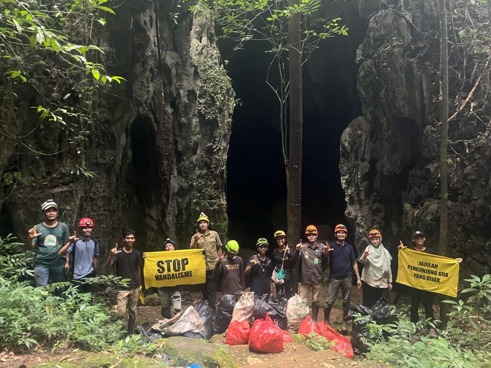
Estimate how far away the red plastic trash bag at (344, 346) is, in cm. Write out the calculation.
Opposite edges: (345, 337), (345, 357)
True span ≈ 30.2 cm
Span in the image = 357 − 337 = 20 px
Focal length ≈ 330 px
Distance = focal length × true span ÷ span in the image = 330 × 30.2 ÷ 20 = 498.3 cm
